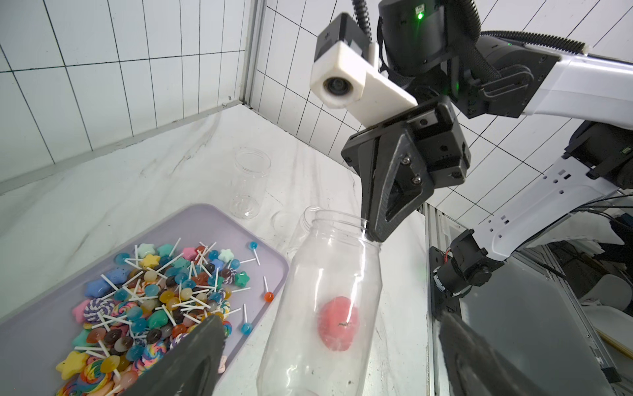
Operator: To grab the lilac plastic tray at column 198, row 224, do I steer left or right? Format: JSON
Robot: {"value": "left"}
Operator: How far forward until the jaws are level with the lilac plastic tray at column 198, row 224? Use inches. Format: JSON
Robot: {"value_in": 10.7}
